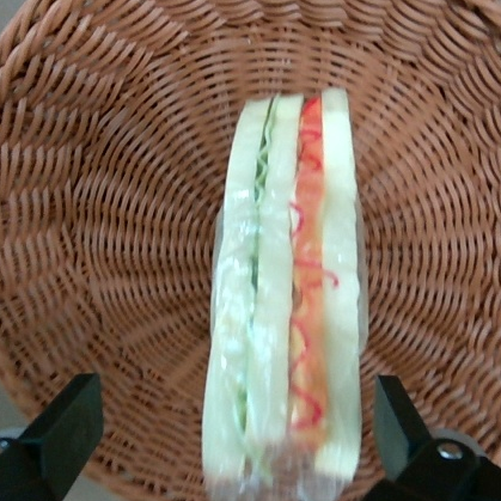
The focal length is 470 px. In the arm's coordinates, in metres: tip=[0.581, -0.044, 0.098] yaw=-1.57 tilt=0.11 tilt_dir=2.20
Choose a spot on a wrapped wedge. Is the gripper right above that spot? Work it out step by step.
Wrapped wedge: pixel (283, 312)
Where the gripper would land: (241, 381)
Error right in the image ≈ 0.015 m
Error up in the image ≈ 0.031 m
Image right, in the arm's axes = (cos(yaw), sin(yaw)) = (cos(-1.57), sin(-1.57)) = (0.001, -1.000)
Image up, in the arm's axes = (-sin(yaw), cos(yaw)) = (1.000, 0.001)
Move = error right × image right + error up × image up = 0.015 × (0.001, -1.000) + 0.031 × (1.000, 0.001) = (0.031, -0.015) m
Goal = tip + move = (0.581, -0.044) + (0.031, -0.015) = (0.612, -0.059) m
Distance to move = √(0.031² + (-0.015)²) = 0.034 m
Lined up (within 0.02 m)? 0.034 ≥ 0.02, so no
